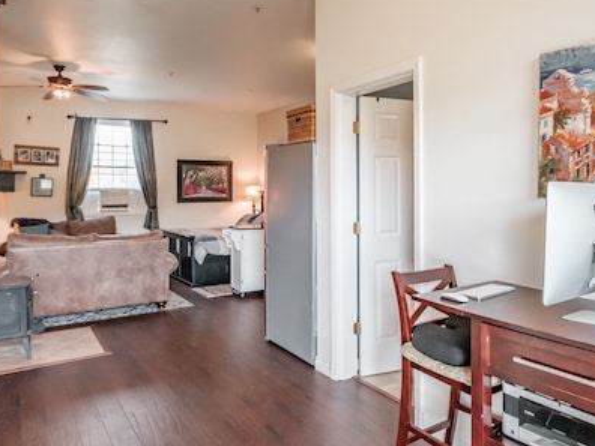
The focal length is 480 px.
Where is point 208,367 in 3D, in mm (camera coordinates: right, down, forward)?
(-688, 1119, 3895)

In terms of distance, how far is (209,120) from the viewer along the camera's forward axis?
30.9 ft

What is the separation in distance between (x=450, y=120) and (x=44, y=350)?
3.86 m

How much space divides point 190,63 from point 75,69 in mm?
1621

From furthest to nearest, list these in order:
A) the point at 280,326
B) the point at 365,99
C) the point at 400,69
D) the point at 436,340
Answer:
the point at 280,326 > the point at 365,99 > the point at 400,69 > the point at 436,340

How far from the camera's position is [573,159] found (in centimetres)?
190

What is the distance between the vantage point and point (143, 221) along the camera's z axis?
29.0 ft

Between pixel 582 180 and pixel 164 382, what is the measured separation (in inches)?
119

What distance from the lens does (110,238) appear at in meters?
5.35

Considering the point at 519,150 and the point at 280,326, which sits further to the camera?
the point at 280,326

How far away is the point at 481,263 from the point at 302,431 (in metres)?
1.40

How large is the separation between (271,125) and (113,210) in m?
3.26

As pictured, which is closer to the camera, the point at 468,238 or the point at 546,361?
the point at 546,361

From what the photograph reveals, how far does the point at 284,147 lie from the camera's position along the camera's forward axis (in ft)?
13.5

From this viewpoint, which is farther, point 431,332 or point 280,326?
point 280,326

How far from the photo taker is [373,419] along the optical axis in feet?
9.66

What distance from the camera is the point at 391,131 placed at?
3.63 meters

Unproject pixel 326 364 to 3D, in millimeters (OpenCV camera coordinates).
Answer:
(231, 1054, 3682)

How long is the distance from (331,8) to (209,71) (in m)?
3.42

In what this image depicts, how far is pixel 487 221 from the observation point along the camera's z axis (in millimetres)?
2312

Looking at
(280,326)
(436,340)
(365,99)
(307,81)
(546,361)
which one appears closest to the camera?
(546,361)

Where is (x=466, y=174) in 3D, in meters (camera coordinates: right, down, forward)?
(0.87, -0.25, 2.40)

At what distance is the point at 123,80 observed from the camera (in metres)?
7.06
